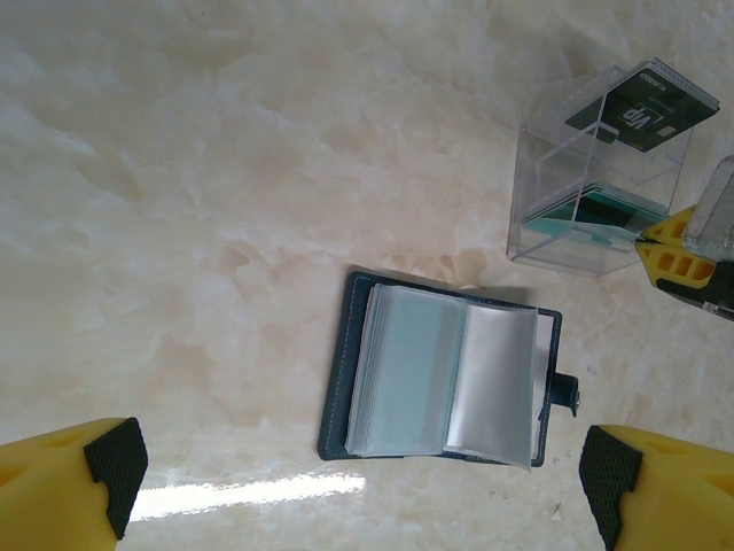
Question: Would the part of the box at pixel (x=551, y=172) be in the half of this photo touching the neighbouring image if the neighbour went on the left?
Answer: no

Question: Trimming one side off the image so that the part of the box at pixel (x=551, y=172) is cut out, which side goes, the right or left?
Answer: right

